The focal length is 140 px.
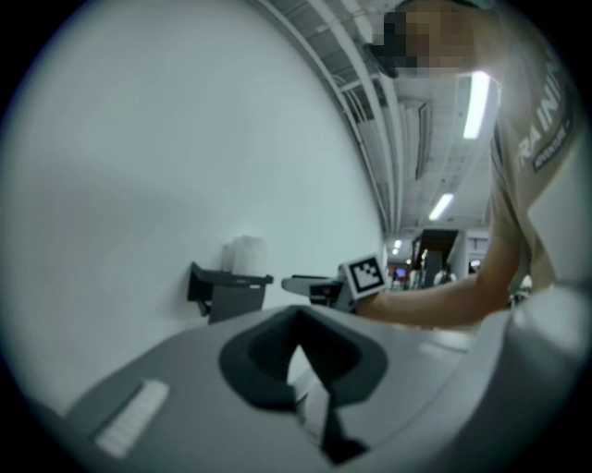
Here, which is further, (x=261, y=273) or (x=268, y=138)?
(x=268, y=138)

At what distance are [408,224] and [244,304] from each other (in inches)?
206.97

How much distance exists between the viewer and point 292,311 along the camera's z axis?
3.90 inches

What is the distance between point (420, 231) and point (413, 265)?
1396 mm

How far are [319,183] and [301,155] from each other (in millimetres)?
192

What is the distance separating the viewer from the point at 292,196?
547mm

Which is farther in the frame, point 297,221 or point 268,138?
point 297,221

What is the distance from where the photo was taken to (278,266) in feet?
1.631

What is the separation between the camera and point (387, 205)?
9.028ft

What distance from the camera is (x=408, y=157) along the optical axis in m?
1.426

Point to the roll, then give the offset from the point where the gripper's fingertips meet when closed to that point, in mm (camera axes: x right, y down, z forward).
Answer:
[245,255], offset (-126, -8, 196)

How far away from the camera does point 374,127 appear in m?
1.149

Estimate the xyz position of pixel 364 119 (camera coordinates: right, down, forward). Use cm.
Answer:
(69.0, -119.1, 109.8)

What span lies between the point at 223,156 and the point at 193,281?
321 millimetres

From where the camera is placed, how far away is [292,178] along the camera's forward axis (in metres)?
0.544

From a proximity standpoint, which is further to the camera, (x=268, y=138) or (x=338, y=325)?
(x=268, y=138)

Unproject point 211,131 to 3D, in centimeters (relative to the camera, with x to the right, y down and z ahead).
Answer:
(-22.1, -26.9, 27.6)

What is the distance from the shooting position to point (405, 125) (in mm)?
986
